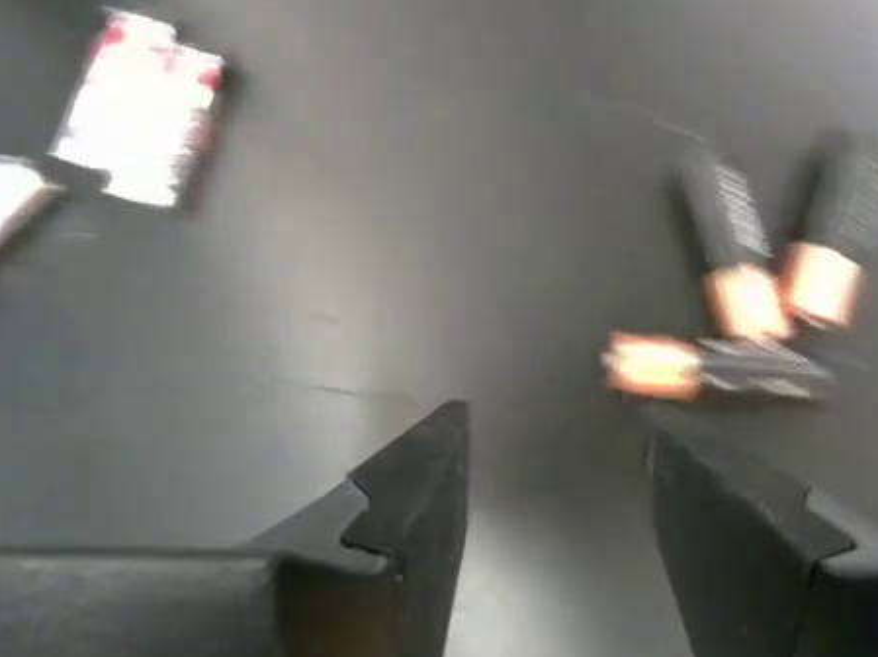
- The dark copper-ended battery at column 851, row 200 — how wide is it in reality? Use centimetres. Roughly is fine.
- 2 cm.
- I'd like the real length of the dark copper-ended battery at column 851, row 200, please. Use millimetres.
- 49 mm.
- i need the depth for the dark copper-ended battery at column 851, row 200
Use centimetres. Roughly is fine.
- 16 cm.
